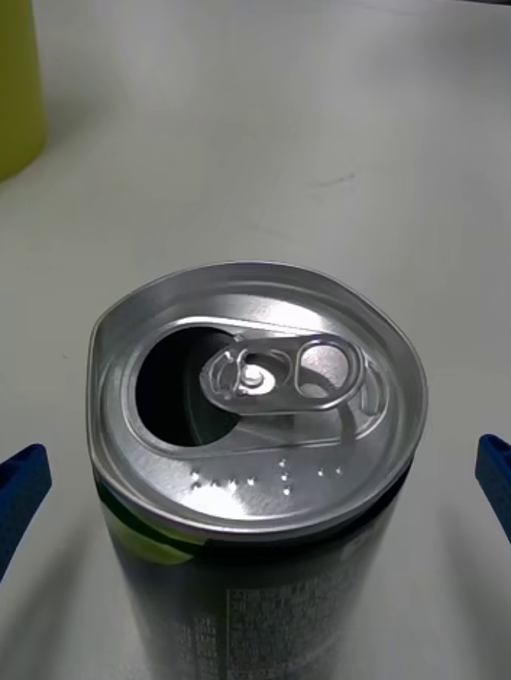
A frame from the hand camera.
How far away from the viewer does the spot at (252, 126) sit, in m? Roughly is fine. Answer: Estimated at 0.38 m.
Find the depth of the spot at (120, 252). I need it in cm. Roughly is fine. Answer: Somewhere near 28 cm.
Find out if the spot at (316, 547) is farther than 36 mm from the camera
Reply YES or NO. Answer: YES
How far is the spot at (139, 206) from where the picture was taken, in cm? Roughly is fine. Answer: Around 31 cm.
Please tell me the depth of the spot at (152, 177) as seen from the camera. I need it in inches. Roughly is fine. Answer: Approximately 13 in.
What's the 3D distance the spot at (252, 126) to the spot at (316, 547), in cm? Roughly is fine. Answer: 36 cm
